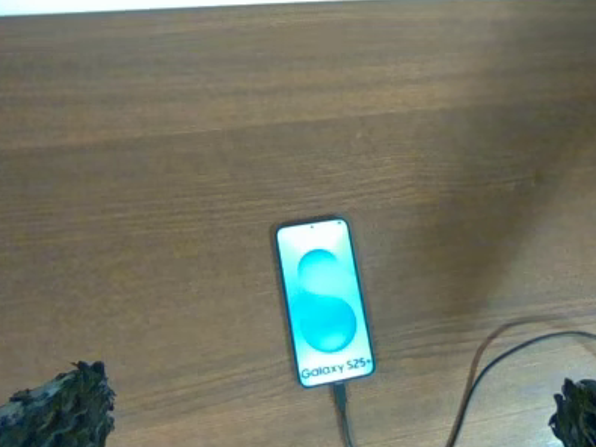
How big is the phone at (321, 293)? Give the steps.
True span: about 16.0 cm
Opposite edges: (309, 220), (337, 381)
Span in pixels = sqrt((337 - 309)^2 + (381 - 220)^2) = 163 px
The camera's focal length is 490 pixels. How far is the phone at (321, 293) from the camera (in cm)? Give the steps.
Distance = focal length * true span / span in pixels = 490 * 16.0 / 163 = 48.1 cm
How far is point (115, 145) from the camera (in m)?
0.49
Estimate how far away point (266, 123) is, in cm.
52.7
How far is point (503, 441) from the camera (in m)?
0.49
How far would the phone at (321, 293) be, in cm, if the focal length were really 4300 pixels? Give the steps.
Distance = focal length * true span / span in pixels = 4300 * 16.0 / 163 = 422.1 cm
